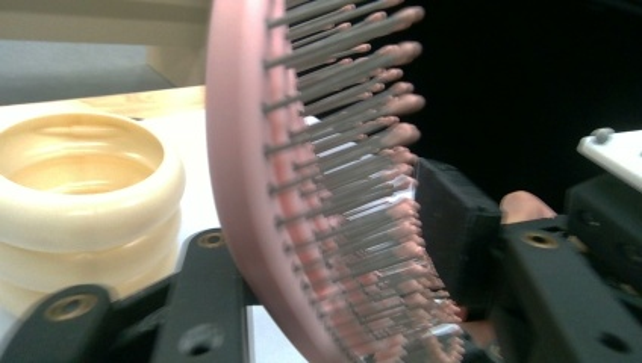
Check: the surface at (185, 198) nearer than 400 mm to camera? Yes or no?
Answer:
Yes.
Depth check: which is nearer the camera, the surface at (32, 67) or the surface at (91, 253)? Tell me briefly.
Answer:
Pretty sure it's the surface at (91, 253).
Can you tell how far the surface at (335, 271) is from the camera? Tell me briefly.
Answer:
About 83 mm.
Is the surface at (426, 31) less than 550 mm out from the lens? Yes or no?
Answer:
No.
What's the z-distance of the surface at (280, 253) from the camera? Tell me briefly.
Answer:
That's 66 mm.
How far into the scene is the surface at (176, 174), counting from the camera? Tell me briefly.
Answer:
Maybe 191 mm.
